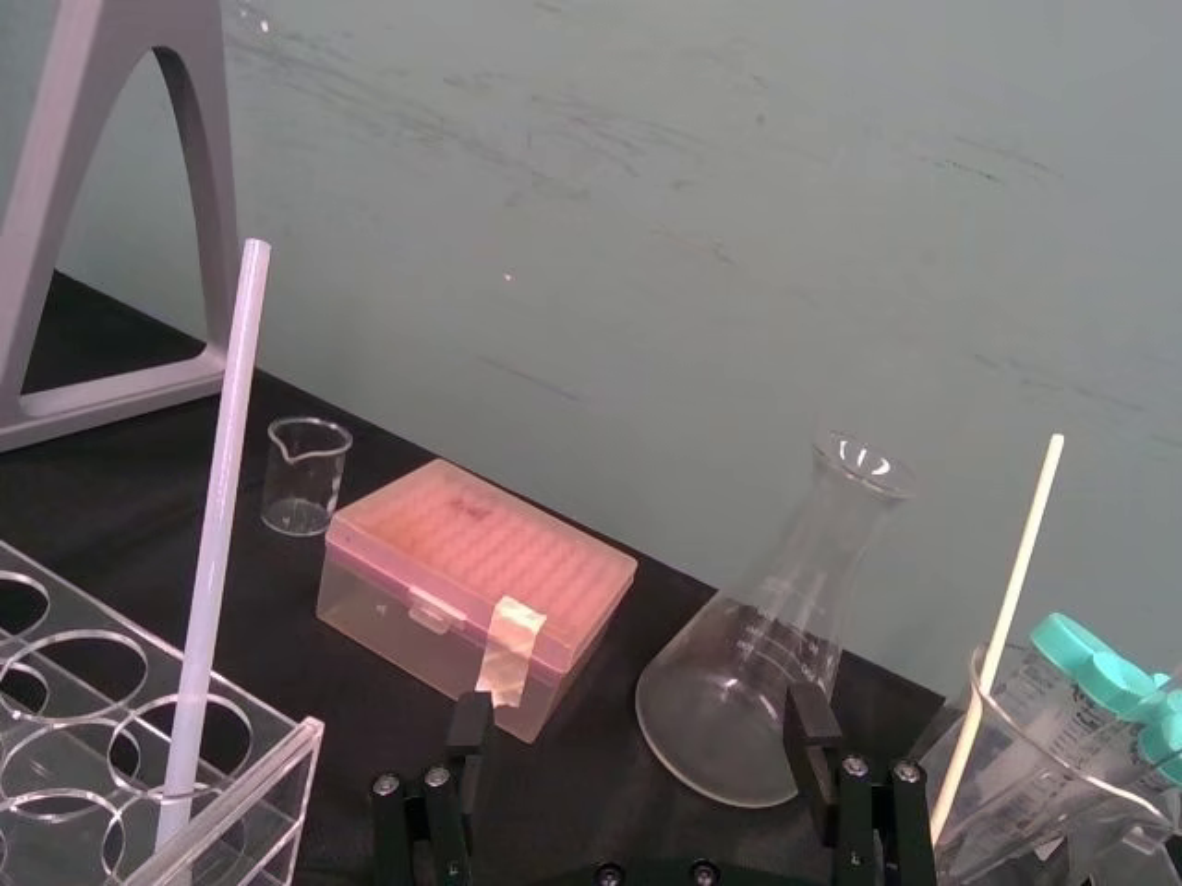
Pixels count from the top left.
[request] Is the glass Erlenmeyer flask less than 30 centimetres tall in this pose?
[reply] yes
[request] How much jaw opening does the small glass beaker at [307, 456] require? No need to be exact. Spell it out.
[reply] three centimetres
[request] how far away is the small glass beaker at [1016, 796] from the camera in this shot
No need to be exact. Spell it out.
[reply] twenty-seven centimetres
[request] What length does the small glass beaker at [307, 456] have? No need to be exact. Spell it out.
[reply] six centimetres
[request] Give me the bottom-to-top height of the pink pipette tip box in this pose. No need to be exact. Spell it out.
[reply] five centimetres
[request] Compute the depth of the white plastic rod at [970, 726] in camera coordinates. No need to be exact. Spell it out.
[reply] twenty-seven centimetres
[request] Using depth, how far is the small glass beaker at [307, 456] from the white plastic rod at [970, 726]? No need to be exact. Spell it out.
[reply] thirty centimetres
